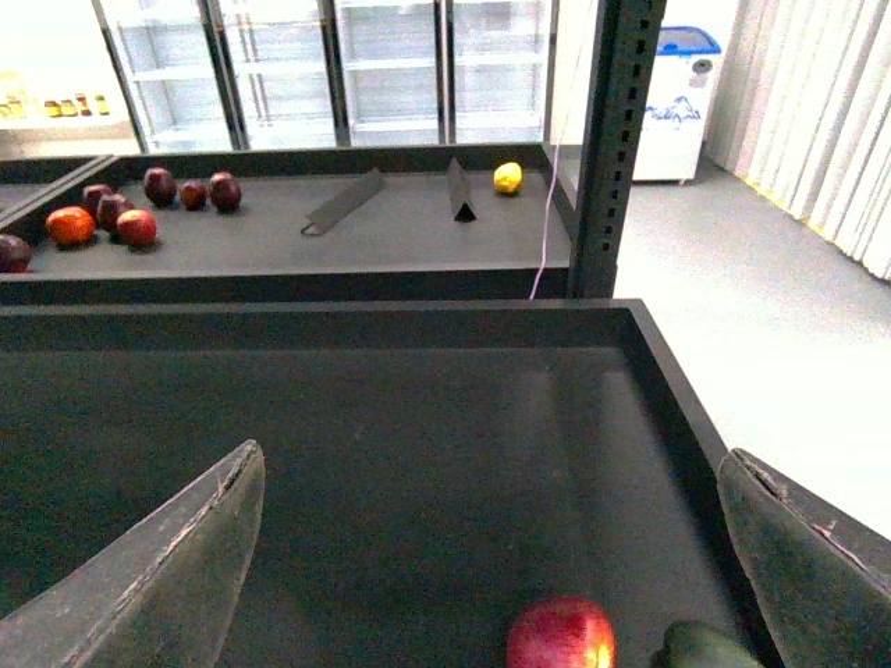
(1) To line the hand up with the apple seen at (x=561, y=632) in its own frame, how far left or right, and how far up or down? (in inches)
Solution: 3.0 inches right and 12.6 inches down.
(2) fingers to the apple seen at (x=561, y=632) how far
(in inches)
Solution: 14.6 inches.
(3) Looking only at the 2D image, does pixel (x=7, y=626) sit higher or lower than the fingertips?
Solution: Lower.
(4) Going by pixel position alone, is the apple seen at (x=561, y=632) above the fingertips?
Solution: No.
